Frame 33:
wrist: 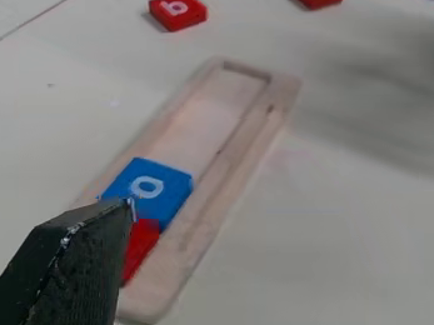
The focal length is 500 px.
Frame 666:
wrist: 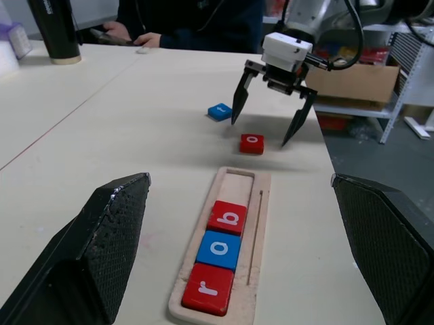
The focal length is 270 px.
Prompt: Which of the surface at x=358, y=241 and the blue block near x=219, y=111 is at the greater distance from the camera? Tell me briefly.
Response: The blue block near x=219, y=111 is deeper.

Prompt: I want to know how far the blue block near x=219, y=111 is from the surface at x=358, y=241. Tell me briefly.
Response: roughly 0.366m

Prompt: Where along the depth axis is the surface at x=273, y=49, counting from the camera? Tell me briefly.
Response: Close to 0.300m.

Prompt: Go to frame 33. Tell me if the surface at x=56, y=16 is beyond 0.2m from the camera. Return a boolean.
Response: True

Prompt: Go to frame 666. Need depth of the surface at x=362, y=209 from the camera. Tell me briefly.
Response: Estimated at 0.083m.

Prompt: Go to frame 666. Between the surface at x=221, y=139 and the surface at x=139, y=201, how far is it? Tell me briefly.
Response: Just about 0.294m.

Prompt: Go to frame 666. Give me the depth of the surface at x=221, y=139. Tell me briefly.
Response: Roughly 0.381m.

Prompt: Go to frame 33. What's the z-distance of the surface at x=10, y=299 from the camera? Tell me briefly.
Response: I'd estimate 0.065m.

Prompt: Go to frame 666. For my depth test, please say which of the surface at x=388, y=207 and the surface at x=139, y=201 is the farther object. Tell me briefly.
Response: The more distant is the surface at x=139, y=201.

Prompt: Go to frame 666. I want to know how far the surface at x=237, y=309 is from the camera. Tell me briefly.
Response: Roughly 0.189m.

